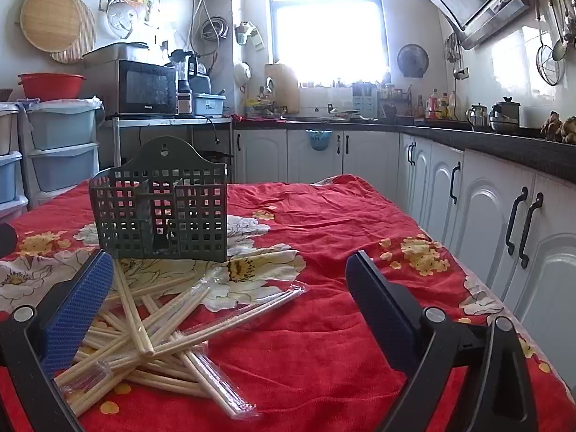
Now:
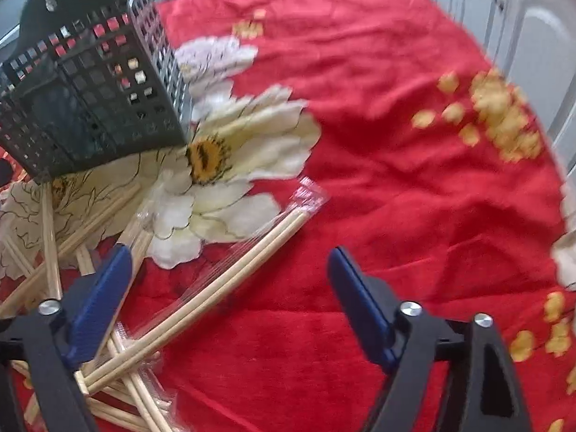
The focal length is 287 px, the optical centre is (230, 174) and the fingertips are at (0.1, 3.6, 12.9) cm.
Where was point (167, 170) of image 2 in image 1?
[214, 271]
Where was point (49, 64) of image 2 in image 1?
[148, 186]
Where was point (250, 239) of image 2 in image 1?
[265, 302]
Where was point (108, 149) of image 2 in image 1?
[173, 252]
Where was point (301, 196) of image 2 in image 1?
[294, 287]
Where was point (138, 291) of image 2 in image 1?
[193, 318]
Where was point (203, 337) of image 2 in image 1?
[237, 341]
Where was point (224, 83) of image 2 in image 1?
[248, 240]
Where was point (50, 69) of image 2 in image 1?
[148, 189]
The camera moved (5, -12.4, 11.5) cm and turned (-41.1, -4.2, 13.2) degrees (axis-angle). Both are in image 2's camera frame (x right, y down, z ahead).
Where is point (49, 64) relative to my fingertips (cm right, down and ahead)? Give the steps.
Match in image 1: (148, 186)
Lens distortion: too large to triangulate
Depth ≈ 20.6 cm
Right of the camera ≈ -16.2 cm
Down from the camera ≈ -9.9 cm
From the fingertips = (right, down, depth) − fingertips = (-16.2, -9.9, 20.6) − (0.1, 3.6, 12.9) = (-16.3, -13.5, 7.7) cm
Between the fingers? no
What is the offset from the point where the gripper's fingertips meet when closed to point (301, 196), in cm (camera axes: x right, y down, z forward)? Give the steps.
Match in image 1: (294, 287)
Lens distortion: too large to triangulate
Depth ≈ 16.6 cm
Right of the camera = (x − centre x) × depth / focal length = (301 − 230) × 16.6 / 287 = 4.1 cm
Down from the camera = (y − centre y) × depth / focal length = (196 − 174) × 16.6 / 287 = 1.3 cm
From the fingertips = (right, down, depth) − fingertips = (4.1, 1.3, 16.6) − (0.1, 3.6, 12.9) = (4.0, -2.3, 3.7) cm
Between the fingers? no
